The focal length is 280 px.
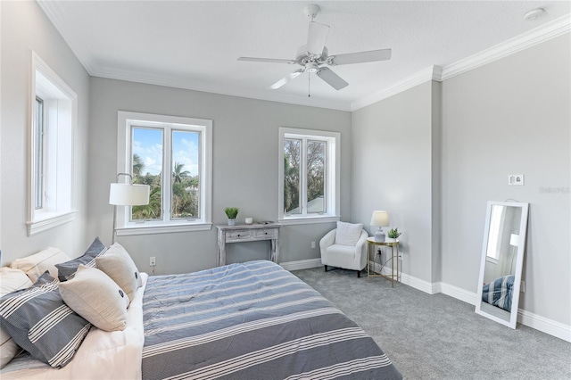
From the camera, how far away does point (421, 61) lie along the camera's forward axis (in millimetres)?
3406

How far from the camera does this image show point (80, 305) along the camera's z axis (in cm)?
146

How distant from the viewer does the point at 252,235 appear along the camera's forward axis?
4086 millimetres

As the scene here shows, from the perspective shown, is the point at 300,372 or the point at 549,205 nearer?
the point at 300,372

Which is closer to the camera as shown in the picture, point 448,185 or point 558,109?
point 558,109

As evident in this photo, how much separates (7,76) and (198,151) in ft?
8.48

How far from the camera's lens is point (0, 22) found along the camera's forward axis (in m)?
1.63

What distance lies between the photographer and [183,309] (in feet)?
6.00

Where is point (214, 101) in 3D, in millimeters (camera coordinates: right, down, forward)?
(-1071, -1340, 4195)

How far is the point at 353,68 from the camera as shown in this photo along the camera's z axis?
11.8 feet

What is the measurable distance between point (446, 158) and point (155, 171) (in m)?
4.05

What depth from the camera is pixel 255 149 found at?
4.46 m

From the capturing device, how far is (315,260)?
4.87 m

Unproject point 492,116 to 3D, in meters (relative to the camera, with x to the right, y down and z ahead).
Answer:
(2.37, -0.84, 3.17)

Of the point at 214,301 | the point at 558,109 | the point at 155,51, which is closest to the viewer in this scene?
the point at 214,301

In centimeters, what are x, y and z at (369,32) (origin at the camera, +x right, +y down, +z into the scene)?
(83, -155, 274)

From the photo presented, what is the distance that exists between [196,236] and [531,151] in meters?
4.15

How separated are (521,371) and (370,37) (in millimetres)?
3164

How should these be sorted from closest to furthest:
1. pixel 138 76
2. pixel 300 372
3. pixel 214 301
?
1. pixel 300 372
2. pixel 214 301
3. pixel 138 76

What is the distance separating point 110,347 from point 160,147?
3.18m

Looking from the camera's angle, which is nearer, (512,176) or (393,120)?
(512,176)

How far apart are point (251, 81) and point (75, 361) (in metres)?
3.66

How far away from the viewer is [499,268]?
3.02m
